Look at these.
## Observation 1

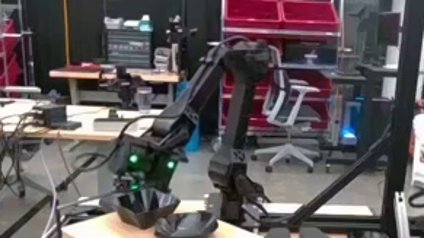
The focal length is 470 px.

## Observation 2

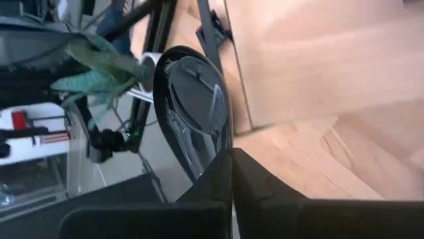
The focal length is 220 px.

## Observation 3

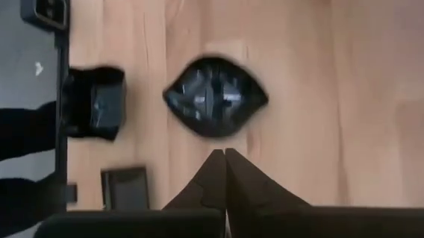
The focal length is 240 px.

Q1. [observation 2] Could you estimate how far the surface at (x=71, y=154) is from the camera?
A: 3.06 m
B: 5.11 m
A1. B

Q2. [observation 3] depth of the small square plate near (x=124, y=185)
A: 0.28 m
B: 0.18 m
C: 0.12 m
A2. A

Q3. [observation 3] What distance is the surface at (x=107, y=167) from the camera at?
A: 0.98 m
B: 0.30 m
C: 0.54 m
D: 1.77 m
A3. B

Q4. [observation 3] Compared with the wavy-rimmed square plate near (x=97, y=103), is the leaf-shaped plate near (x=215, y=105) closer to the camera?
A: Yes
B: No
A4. A

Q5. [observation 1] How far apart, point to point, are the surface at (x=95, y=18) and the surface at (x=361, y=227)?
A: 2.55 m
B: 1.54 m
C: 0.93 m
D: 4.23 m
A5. D

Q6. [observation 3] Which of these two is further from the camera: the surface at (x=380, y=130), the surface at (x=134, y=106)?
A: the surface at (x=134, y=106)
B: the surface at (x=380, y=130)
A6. A

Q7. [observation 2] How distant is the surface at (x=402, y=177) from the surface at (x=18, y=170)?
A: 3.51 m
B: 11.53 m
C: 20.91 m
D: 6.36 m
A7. D

